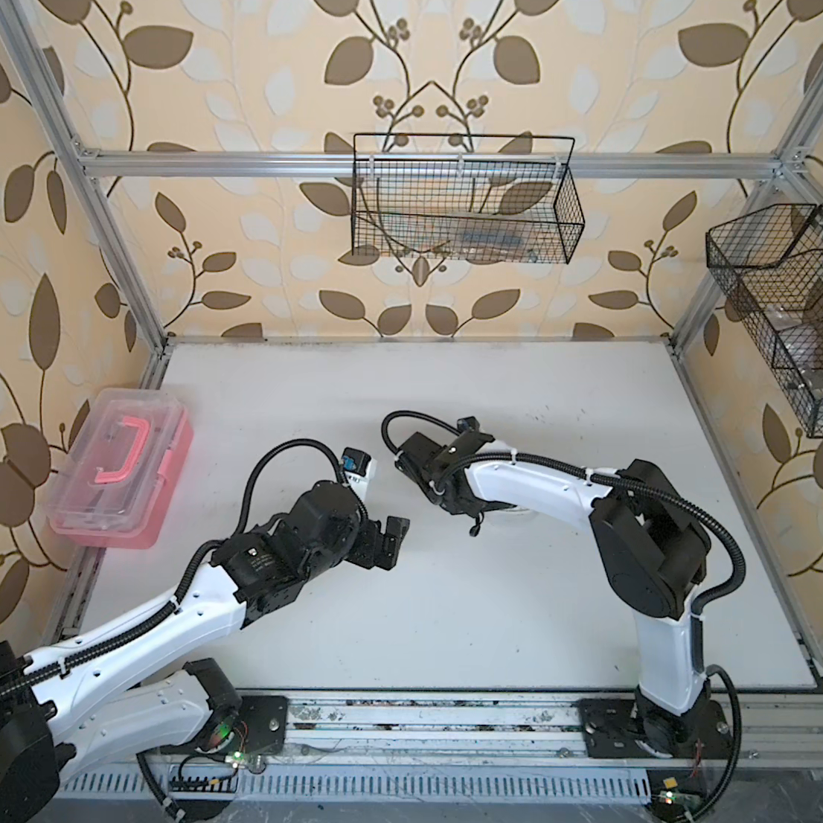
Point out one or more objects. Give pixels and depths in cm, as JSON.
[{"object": "pink clear plastic box", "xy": [120, 485], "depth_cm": 88.3}]
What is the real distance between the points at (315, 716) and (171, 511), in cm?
42.7
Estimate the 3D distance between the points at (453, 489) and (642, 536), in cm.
22.1
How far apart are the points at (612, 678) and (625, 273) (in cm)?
74.5
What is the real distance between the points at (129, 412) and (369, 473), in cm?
52.4
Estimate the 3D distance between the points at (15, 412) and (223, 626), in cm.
52.7
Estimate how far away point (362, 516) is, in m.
0.67
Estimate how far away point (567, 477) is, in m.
0.57
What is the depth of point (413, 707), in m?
0.77
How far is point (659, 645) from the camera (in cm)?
58.1
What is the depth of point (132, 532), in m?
0.87
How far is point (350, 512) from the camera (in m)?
0.60
